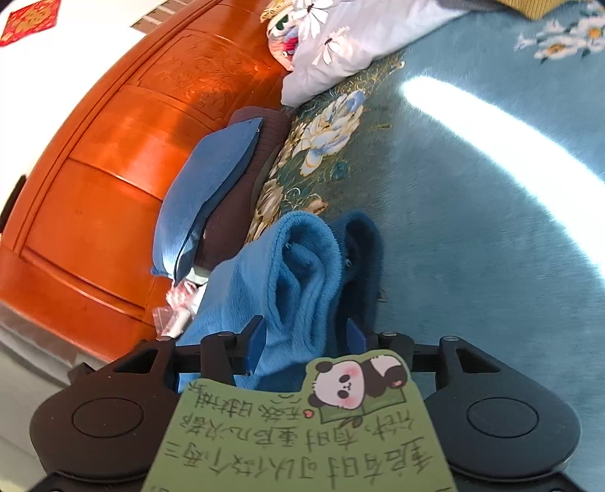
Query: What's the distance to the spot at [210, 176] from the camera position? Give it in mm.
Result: 543 millimetres.
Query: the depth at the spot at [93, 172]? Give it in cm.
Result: 54 centimetres.
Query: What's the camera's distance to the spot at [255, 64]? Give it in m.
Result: 0.84 metres.
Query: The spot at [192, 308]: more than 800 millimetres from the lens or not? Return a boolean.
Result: False
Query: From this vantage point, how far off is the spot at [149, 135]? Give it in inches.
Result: 25 inches.
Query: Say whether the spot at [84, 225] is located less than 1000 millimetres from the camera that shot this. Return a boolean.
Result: True
